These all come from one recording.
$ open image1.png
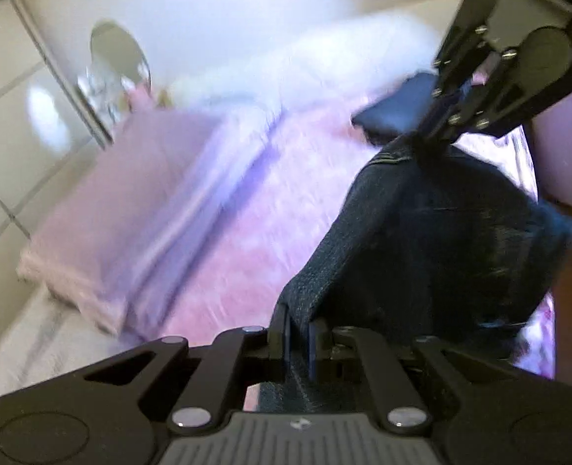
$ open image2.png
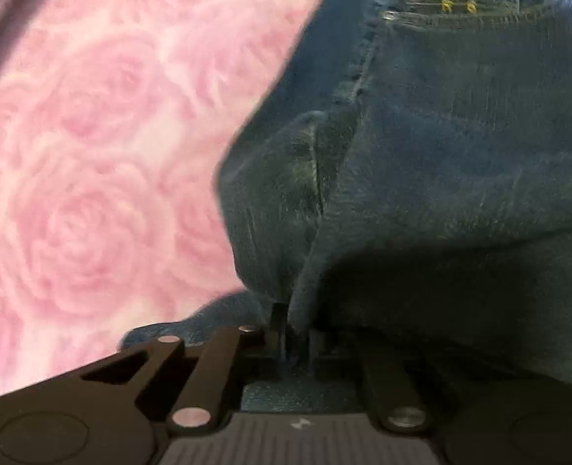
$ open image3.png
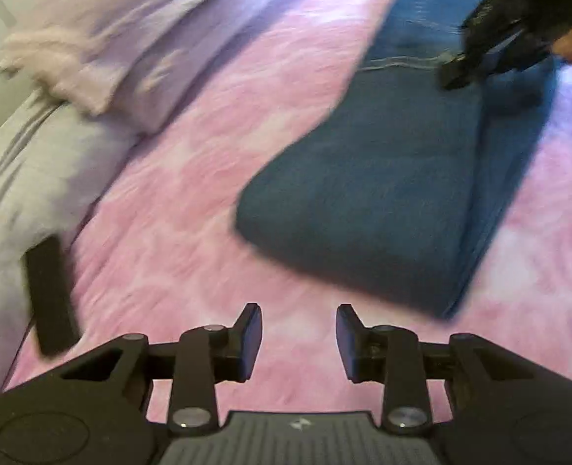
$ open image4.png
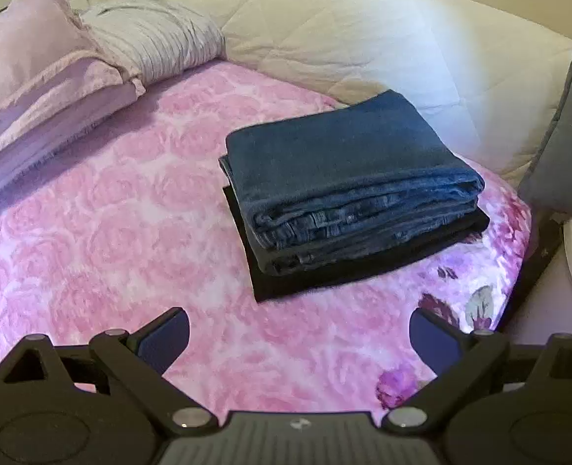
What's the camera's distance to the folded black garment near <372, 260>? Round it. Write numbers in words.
Forty-eight centimetres.

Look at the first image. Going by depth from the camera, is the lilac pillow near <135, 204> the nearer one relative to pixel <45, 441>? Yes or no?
No.

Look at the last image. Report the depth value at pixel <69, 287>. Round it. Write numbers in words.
Forty-nine centimetres.

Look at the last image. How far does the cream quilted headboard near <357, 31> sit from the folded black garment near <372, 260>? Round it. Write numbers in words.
Forty-six centimetres.

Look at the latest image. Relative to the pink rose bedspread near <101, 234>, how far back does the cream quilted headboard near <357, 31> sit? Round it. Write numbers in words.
Eight centimetres.

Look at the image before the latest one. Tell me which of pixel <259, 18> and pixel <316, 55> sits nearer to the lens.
Pixel <316, 55>.

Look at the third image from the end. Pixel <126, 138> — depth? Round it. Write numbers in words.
Twenty-five centimetres.

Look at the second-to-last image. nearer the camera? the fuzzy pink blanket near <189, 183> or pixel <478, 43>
Pixel <478, 43>.

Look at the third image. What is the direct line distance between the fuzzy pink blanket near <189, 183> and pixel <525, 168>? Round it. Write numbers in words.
Thirty-seven centimetres.

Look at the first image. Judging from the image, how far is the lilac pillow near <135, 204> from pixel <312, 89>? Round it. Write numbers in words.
Eighty-one centimetres.

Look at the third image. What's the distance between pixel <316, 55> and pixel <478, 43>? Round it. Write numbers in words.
Thirty centimetres.

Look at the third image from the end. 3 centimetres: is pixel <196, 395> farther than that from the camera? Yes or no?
Yes.

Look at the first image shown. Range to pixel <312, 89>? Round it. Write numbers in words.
One hundred thirty-three centimetres.

